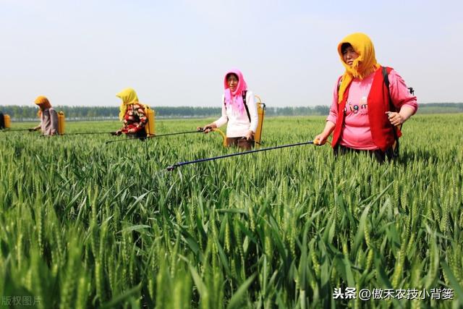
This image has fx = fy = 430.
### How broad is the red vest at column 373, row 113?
49 cm.

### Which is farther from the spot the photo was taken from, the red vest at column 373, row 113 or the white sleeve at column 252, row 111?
The white sleeve.

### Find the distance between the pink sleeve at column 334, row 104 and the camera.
317 cm.

